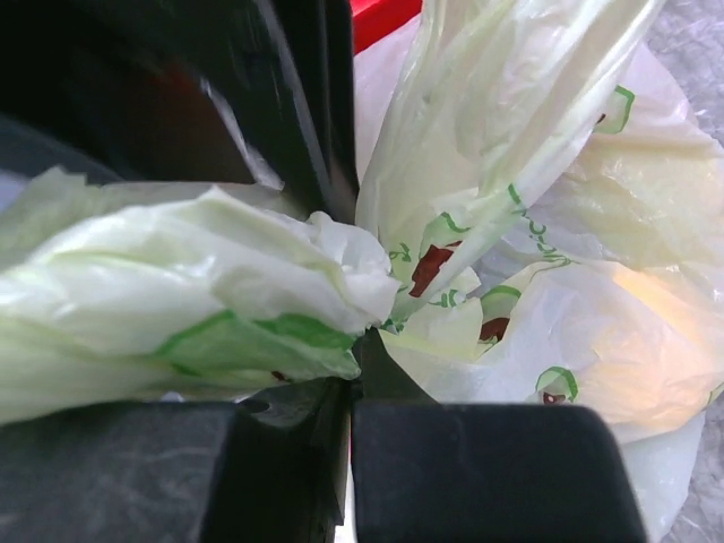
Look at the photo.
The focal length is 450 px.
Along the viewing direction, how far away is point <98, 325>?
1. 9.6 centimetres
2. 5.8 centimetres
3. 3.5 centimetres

2.

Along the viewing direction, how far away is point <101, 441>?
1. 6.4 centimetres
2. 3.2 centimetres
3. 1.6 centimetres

2.

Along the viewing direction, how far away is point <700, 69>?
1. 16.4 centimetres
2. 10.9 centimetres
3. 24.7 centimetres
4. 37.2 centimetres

3.

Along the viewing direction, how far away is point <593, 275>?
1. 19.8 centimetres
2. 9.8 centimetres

1.

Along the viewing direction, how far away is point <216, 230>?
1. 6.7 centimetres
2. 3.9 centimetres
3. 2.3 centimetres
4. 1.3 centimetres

1.

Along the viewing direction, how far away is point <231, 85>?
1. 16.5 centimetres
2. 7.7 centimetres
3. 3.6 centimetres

2.

